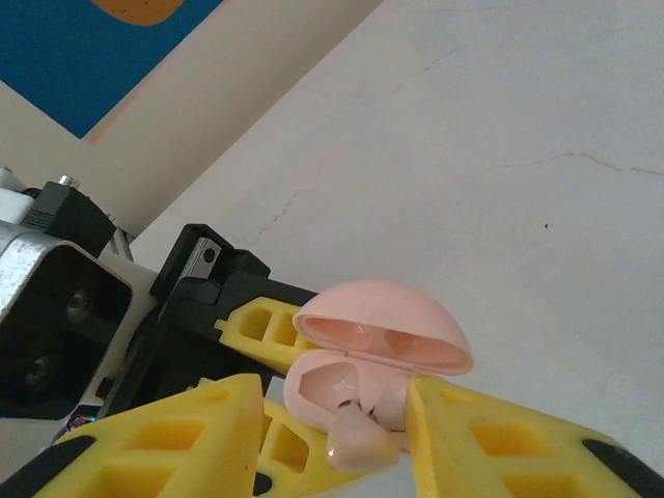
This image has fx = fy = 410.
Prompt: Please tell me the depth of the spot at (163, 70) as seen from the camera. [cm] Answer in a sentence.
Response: The z-distance from the camera to the spot at (163, 70) is 56.5 centimeters.

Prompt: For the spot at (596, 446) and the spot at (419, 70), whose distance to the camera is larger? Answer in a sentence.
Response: Looking at the spot at (596, 446) and the spot at (419, 70), the one further back is the spot at (419, 70).

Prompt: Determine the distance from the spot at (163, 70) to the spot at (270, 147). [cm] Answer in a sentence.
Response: Going straight from the spot at (163, 70) to the spot at (270, 147) covers 19.1 centimeters.

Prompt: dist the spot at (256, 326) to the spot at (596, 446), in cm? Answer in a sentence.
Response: A straight line from the spot at (256, 326) to the spot at (596, 446) would be 10.3 centimeters long.

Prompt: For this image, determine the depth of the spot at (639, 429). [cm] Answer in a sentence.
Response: The scene depth at the spot at (639, 429) is 22.1 centimeters.

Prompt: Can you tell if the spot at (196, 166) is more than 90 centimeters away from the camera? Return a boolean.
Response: False

